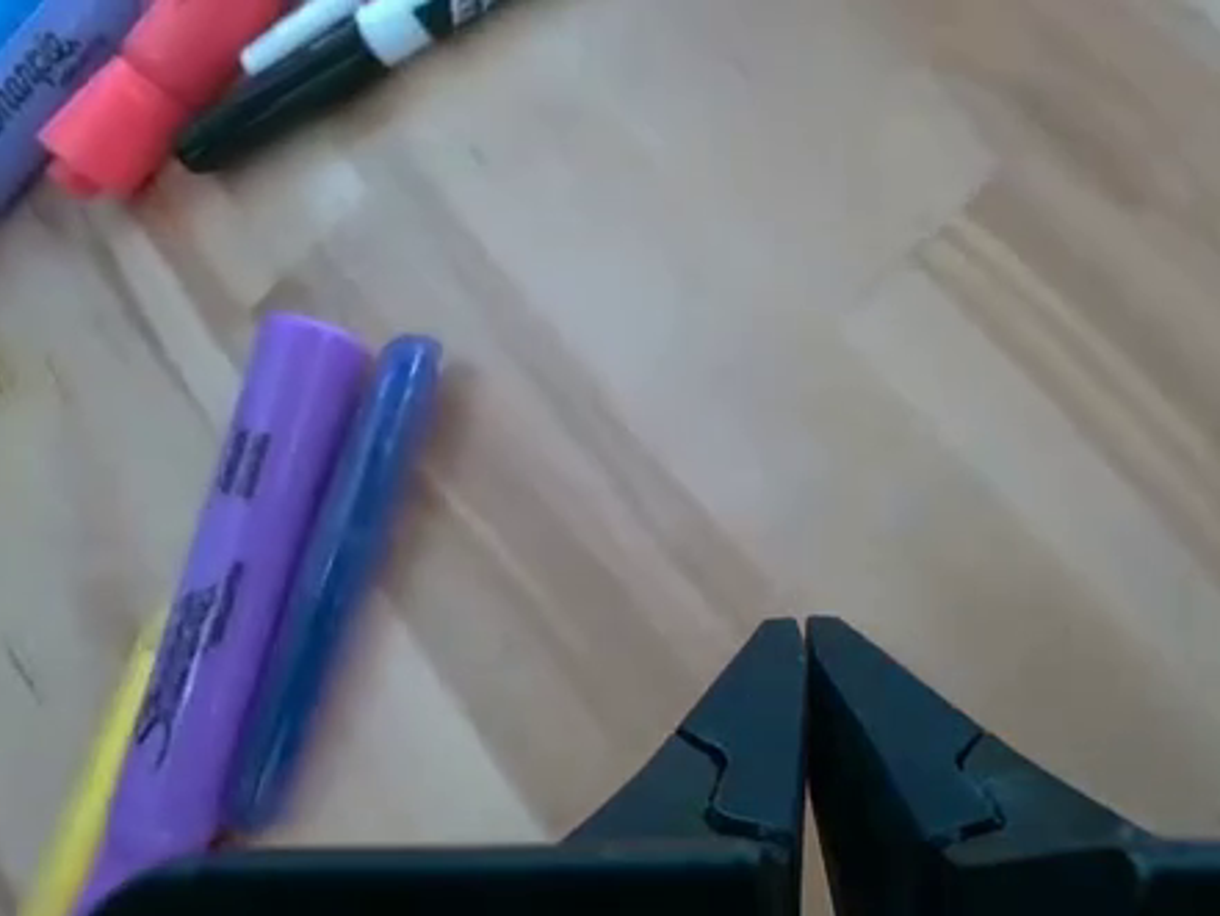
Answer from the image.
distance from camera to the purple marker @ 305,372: 15.4 cm
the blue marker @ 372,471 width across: 1.1 cm
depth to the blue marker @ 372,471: 15.2 cm
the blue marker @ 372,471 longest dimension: 8.9 cm
